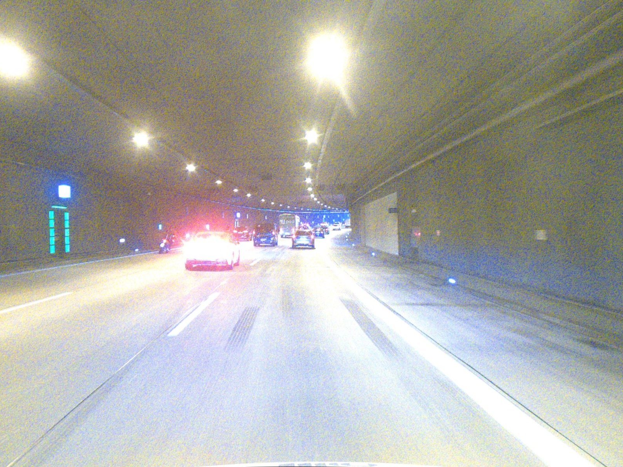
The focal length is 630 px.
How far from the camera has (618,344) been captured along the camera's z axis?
8.81m

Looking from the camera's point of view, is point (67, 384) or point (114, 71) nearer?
point (67, 384)

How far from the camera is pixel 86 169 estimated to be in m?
32.0

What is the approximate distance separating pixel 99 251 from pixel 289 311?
24079 millimetres

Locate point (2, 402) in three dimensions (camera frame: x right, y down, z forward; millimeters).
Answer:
(-2679, 1396, 5398)

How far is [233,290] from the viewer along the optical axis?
52.6ft

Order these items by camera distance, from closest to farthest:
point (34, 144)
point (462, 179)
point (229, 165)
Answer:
point (462, 179) → point (34, 144) → point (229, 165)

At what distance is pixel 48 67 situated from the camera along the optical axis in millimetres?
13298

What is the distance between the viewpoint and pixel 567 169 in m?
12.7

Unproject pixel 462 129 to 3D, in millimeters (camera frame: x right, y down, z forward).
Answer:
(4564, -3023, 19155)

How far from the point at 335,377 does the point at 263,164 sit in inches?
1183

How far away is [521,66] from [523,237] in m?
4.05

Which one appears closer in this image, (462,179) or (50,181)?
(462,179)

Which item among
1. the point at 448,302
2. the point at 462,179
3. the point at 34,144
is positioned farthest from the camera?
the point at 34,144

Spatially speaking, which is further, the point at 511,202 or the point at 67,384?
the point at 511,202

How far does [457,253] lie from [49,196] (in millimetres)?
17387

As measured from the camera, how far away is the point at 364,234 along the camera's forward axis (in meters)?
55.1

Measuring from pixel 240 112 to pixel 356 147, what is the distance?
10.7m

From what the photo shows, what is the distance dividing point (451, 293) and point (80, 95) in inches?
432

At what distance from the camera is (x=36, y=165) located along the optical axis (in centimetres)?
2580

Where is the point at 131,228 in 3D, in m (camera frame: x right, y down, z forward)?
(-11.53, -0.31, 40.01)

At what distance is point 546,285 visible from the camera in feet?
45.8

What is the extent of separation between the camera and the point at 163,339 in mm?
8550
